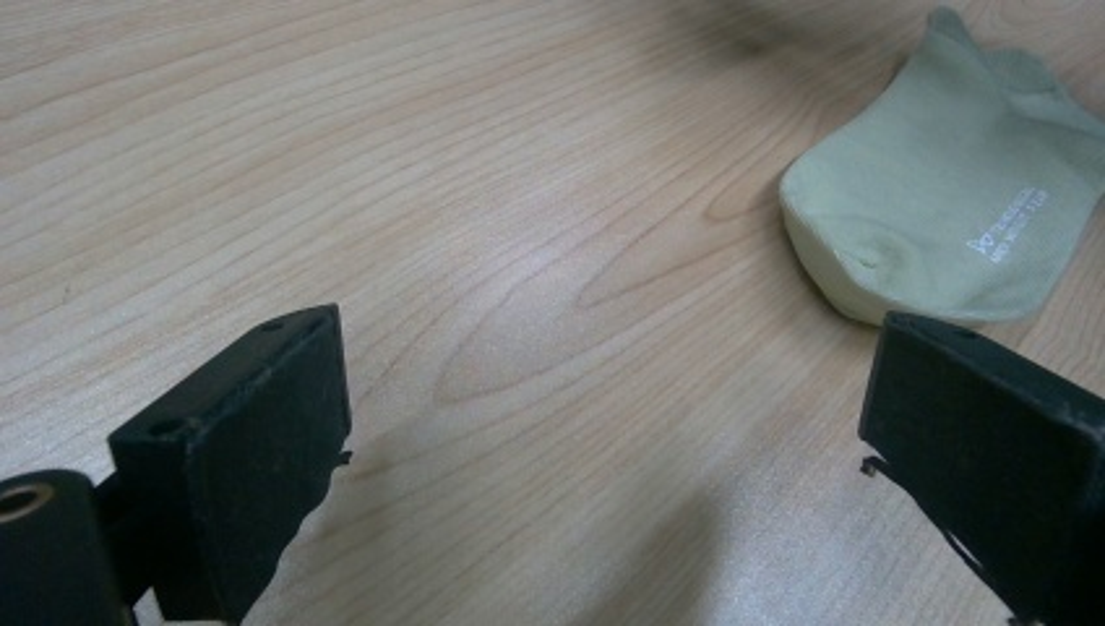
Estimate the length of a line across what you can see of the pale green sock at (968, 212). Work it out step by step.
Physical size ≈ 7.9 cm
Endpoints: (863, 116), (1051, 288)
Apparent size = sqrt((1051 - 863)^2 + (288 - 116)^2) = 255 px
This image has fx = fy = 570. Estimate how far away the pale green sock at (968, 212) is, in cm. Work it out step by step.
Distance from the camera = focal length * physical size / apparent size = 570 * 7.9 / 255 = 17.7 cm
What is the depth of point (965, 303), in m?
0.153
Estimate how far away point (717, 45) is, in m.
0.206
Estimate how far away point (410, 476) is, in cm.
10.6
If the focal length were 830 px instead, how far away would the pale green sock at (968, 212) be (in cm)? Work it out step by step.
Distance from the camera = focal length * physical size / apparent size = 830 * 7.9 / 255 = 25.7 cm
